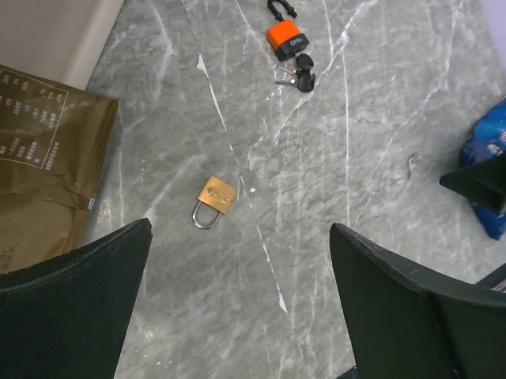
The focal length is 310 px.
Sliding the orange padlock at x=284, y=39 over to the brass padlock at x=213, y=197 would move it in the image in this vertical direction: down.
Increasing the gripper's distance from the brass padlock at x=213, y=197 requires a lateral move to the right.
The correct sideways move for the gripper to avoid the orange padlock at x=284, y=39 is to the left.
